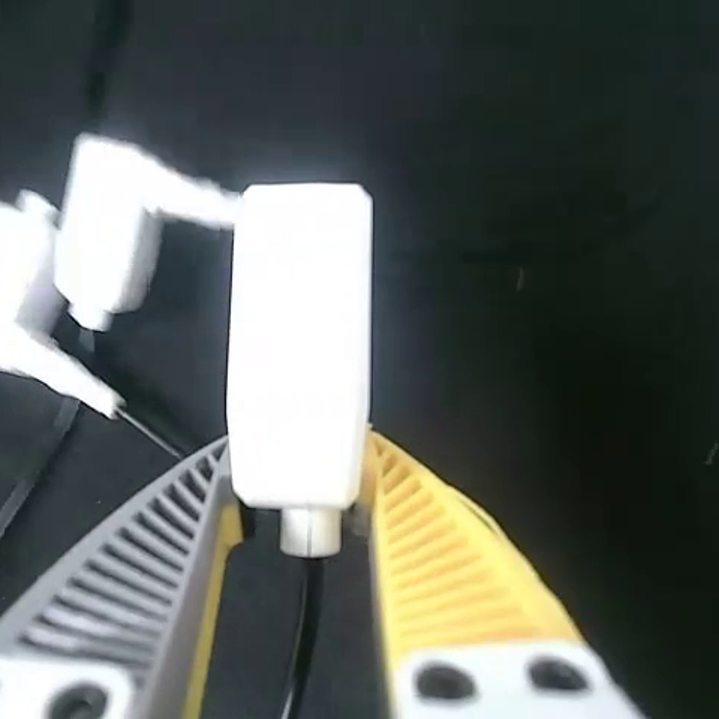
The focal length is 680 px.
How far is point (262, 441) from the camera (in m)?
0.108
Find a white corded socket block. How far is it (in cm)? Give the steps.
Location: (297, 382)
Endpoints: (295, 554), (301, 184)
Size in pixels = √((301 − 295)² + (554 − 184)²) = 370 px
Real size ≈ 6.2 cm
Distance = focal length × real size / size in pixels = 680 × 6.2 / 370 = 11.4 cm
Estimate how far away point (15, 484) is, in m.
0.221
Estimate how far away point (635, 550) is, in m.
0.191
